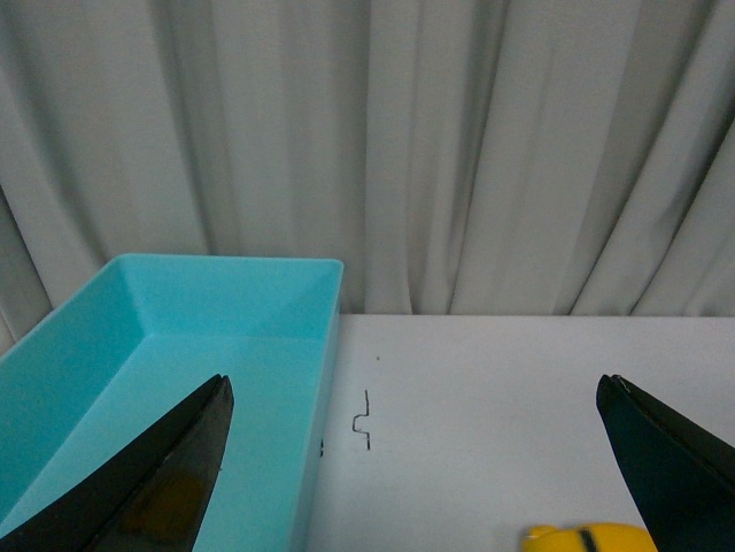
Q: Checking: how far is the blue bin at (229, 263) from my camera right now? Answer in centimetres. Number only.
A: 48.2
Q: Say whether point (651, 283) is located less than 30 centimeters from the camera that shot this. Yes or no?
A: no
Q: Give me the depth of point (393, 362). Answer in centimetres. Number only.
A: 49.9
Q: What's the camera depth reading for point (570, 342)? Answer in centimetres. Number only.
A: 53.6
